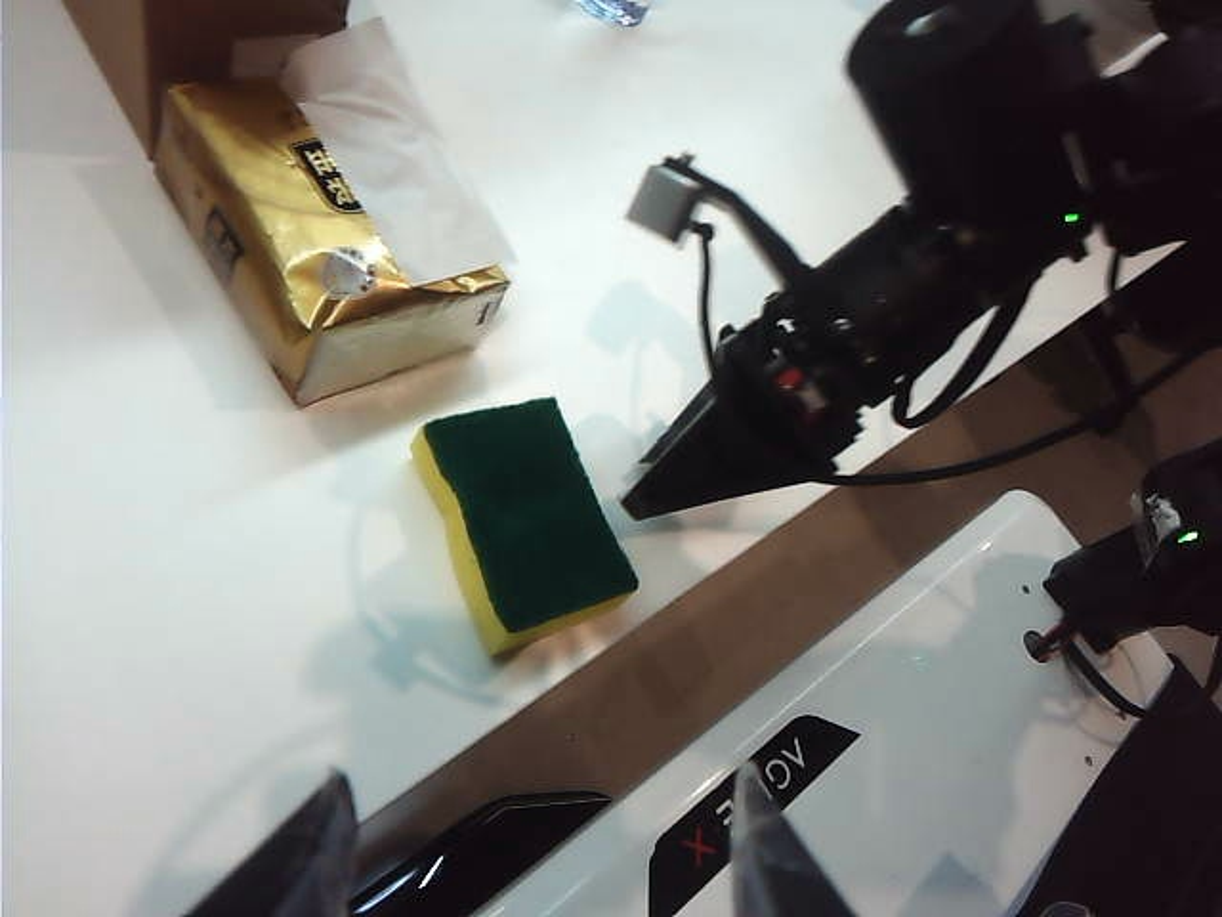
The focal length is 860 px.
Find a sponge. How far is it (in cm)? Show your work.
Position in the image: (541, 564)
Endpoints: (475, 411), (566, 626)
Span in the image = sqrt((566 - 475)^2 + (626 - 411)^2) = 233 px
Real span: about 10.6 cm
Depth = focal length * real span / span in the image = 860 * 10.6 / 233 = 39.1 cm
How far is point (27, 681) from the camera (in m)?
0.30
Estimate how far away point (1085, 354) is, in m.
2.23
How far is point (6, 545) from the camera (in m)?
0.32
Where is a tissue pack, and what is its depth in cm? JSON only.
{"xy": [337, 316], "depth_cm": 35.5}
